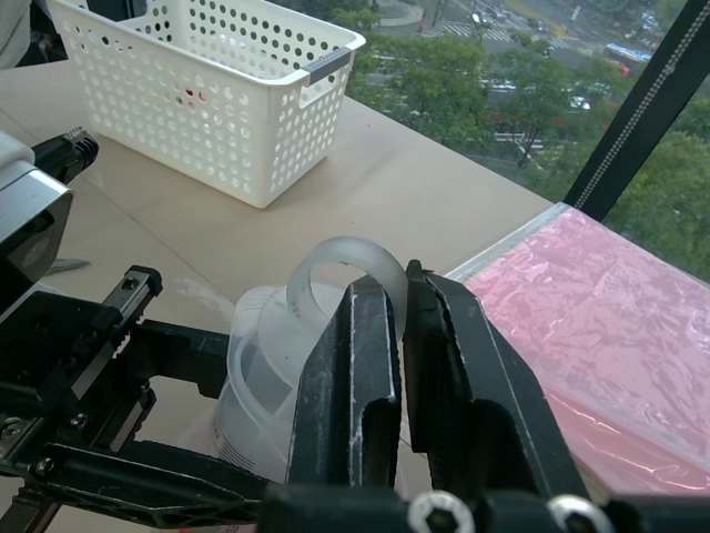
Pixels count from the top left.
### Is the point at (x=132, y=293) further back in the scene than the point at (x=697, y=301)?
No.

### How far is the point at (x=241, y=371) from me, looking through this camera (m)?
Around 0.123 m.

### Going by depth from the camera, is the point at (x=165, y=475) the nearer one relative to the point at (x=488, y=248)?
Yes.

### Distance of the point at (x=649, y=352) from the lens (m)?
Around 0.323 m.

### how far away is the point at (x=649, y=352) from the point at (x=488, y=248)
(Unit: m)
Around 0.148 m.

